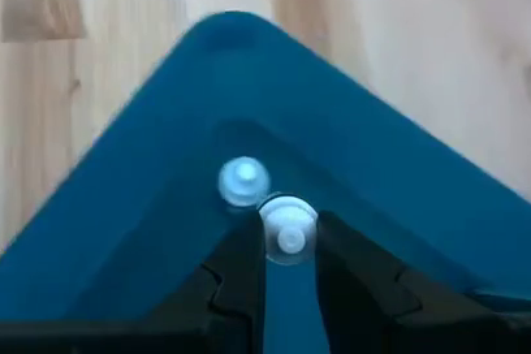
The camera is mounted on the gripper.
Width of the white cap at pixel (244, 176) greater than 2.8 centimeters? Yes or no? no
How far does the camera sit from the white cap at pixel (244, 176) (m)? 0.142 meters
